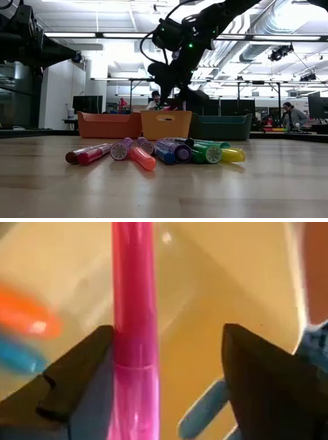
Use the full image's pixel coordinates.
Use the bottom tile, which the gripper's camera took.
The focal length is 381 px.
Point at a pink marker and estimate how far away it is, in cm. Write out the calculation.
Position in the image: (131, 321)
Edge pixels: (114, 325), (157, 325)
Span in pixels = 157 - 114 = 43 px
Real span ≈ 1.1 cm
Distance from the camera = focal length * real span / span in pixels = 381 * 1.1 / 43 = 9.7 cm
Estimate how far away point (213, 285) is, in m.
0.246
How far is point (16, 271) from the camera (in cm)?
17.1
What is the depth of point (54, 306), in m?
0.195
